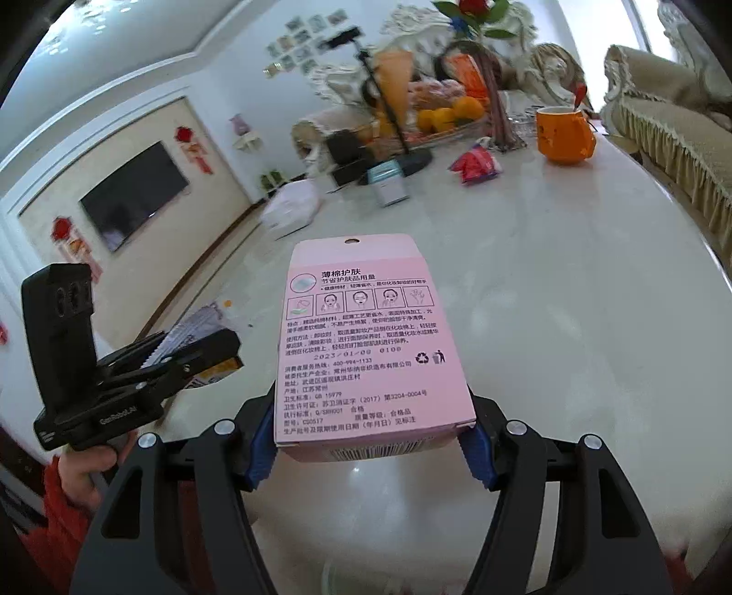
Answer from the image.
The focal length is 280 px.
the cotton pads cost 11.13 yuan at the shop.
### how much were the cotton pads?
11.13 yuan

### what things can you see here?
a pink box in a black gripper, another black gripper, a shiny table, an orange mug, a red packet, a small teal and white box, oranges, a flower, sofas and a wall tv.

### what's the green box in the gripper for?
the box is pink, not green; it looks like skincare cotton

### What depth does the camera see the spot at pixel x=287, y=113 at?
2624 millimetres

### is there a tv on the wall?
yes, on the left

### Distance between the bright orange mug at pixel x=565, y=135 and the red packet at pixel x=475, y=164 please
152 millimetres

